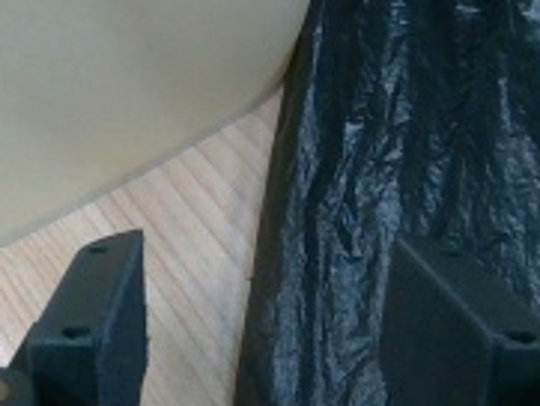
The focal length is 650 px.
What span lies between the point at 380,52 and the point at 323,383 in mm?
92

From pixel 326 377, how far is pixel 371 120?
6.7cm

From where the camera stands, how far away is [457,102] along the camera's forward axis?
18.5 centimetres

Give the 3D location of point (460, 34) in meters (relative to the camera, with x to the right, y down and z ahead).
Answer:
(0.055, -0.049, 0.200)

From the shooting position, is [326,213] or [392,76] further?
[392,76]

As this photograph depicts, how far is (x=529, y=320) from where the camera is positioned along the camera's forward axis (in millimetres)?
75

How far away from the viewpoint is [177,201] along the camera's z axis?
0.169 m

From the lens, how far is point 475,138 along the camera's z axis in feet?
0.591

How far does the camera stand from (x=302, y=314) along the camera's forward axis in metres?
0.151

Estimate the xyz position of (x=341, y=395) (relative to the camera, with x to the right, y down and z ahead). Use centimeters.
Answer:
(1.6, 4.3, 14.5)

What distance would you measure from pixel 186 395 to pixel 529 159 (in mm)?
109

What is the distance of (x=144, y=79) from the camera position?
141mm

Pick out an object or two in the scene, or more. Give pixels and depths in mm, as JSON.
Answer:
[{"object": "bag", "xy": [478, 168], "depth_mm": 176}]

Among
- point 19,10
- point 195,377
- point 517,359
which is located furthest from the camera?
point 195,377

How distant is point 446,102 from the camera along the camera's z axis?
0.602 ft

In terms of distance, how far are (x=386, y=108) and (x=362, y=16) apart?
0.030 meters

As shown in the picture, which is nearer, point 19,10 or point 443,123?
point 19,10

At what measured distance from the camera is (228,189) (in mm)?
173
